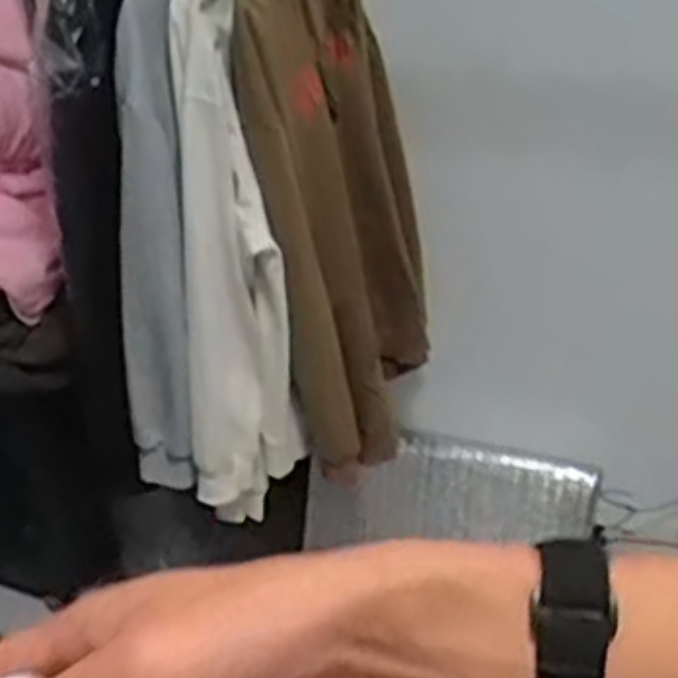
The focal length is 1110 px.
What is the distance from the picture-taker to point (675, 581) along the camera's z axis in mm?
357

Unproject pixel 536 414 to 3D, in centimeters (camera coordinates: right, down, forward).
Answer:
(34.8, 13.2, 196.3)

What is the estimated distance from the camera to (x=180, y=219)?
145.0cm

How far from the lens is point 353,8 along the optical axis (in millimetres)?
1613

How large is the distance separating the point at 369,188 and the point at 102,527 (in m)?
0.774

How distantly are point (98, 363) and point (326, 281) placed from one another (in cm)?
44.5

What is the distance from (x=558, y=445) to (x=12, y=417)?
37.41 inches

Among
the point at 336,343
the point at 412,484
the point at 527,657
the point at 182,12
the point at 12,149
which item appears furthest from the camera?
the point at 412,484

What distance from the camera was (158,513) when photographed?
6.274ft

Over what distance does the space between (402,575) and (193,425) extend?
4.103ft

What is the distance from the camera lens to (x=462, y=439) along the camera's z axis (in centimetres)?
200.2

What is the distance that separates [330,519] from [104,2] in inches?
36.90

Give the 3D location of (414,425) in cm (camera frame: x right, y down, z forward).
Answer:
(13.6, 15.7, 201.9)

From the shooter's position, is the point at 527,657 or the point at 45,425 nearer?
the point at 527,657

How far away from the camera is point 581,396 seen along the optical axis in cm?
192.7

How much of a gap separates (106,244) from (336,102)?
38.3cm

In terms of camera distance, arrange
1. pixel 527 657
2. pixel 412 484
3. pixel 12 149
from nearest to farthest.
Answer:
pixel 527 657, pixel 12 149, pixel 412 484

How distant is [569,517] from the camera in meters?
1.997

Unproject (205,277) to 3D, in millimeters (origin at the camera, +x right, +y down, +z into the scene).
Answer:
(-179, -82, 1483)

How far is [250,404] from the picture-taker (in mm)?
1595

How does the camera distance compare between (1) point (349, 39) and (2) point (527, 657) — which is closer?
(2) point (527, 657)

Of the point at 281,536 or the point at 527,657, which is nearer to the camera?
the point at 527,657

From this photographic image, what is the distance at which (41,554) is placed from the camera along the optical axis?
202.8 centimetres
